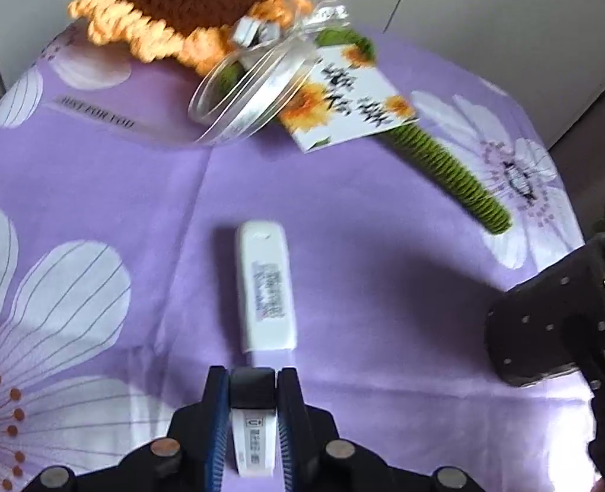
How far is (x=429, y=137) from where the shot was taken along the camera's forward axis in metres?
0.261

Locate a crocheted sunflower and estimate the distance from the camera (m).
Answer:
(191, 0), 0.223 m

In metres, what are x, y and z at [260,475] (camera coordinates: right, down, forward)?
(-0.016, 0.096, 0.131)

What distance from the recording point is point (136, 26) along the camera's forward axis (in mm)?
211

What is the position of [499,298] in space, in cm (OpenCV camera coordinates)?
(14.6, 3.4, 23.7)

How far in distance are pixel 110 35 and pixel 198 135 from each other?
11.4cm

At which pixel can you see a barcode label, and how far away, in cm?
[265,288], 16.7 cm

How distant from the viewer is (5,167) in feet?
0.562

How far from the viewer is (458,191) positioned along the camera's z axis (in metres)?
0.263

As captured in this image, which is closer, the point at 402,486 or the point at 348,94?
the point at 402,486

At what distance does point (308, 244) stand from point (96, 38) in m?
0.222

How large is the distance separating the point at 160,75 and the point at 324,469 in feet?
0.928

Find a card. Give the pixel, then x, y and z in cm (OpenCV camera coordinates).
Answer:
(345, 101), at (3.2, -10.2, 24.4)

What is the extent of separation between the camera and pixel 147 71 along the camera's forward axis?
249mm

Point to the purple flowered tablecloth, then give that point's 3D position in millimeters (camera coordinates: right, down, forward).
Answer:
(114, 184), at (-107, -38, 189)

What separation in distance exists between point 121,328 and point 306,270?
0.101 metres

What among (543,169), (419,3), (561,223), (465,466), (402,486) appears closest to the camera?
(402,486)

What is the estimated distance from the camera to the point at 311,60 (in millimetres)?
219

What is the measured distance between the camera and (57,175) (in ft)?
0.592

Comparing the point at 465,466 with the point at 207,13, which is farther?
the point at 207,13

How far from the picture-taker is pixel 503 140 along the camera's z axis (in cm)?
36.2
